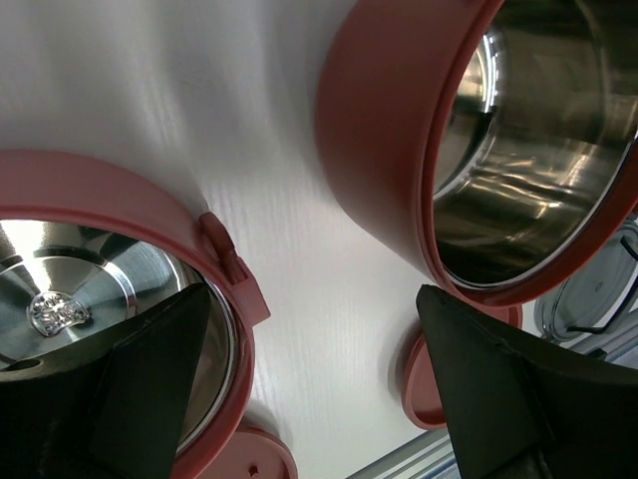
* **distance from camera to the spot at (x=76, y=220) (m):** 0.09
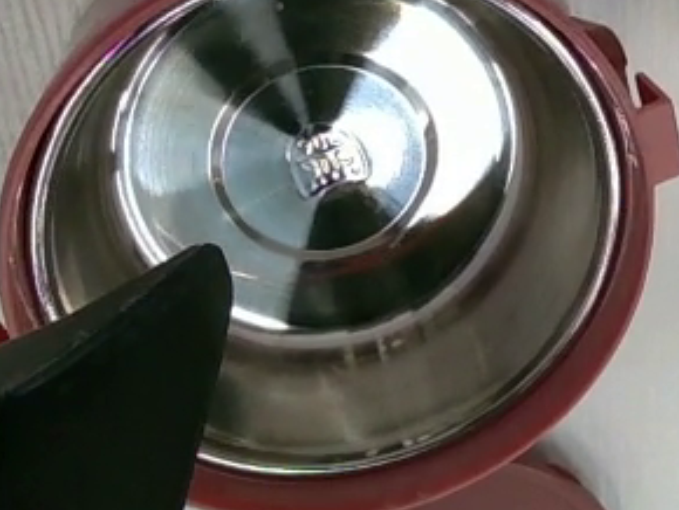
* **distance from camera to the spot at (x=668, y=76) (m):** 0.26
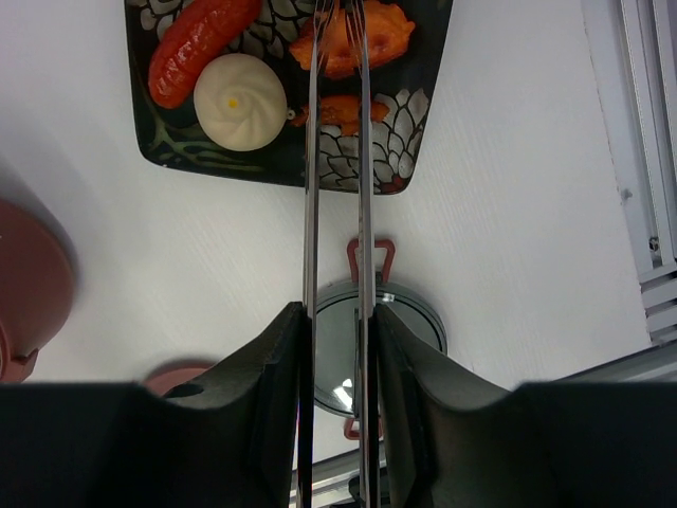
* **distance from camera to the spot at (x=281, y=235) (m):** 0.33
